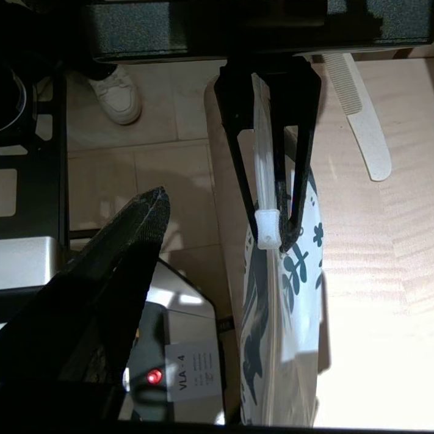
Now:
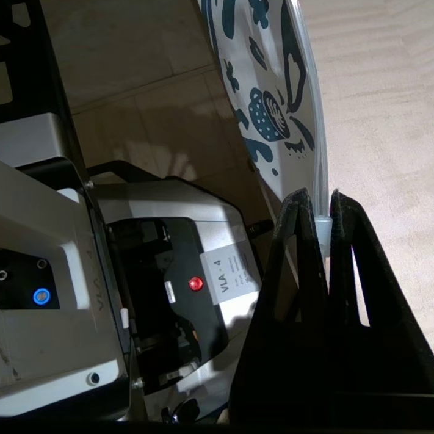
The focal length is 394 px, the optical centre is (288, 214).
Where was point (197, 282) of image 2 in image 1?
[156, 375]
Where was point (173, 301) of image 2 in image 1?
[127, 389]
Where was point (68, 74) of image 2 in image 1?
[73, 117]
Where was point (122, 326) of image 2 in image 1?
out of view
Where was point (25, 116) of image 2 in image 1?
[23, 234]
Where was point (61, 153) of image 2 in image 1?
[51, 281]
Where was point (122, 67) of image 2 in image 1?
[129, 122]
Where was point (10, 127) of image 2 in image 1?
[5, 245]
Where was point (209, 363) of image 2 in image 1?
out of view
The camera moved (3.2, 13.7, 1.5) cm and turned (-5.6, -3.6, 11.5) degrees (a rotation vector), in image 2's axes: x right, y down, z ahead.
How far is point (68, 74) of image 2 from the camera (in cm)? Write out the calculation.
In image 1: (73, 117)
Lens distortion: small
Corrected for the turn = (73, 117) rotated by (5.6, 3.6, -11.5) degrees = (81, 122)
Disparity in y = 122 − 74 = 48 px
Pixels from centre = 122 − 214 = -92 px
Depth = (focal length × move down − pixels from centre × move ahead) / disparity = (394 × 13.7 − (-92) × 1.5) / 48 = (5397.8 − (-138)) / 48 = 5535.8 / 48 = 115.3 cm
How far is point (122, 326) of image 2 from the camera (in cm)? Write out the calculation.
In image 1: out of view, so can't triangulate
Depth ≈ 39.9 cm
